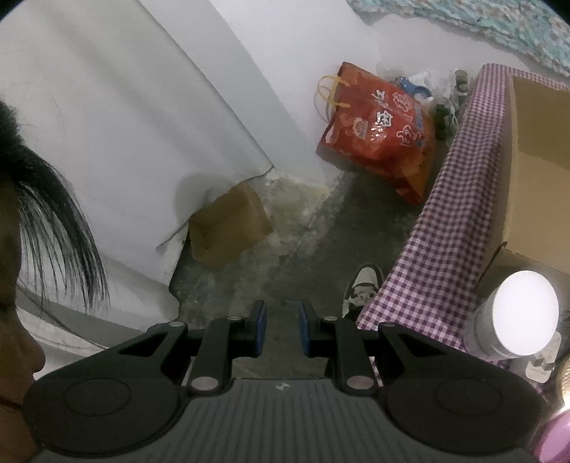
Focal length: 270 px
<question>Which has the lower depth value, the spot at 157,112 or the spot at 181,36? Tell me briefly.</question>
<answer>Looks like the spot at 181,36.</answer>
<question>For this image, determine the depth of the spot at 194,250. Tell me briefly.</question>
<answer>Roughly 1014 mm.</answer>
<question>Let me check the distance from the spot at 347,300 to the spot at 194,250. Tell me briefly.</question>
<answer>Somewhere around 632 mm.</answer>
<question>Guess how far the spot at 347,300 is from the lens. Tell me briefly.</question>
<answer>677 mm or so.</answer>
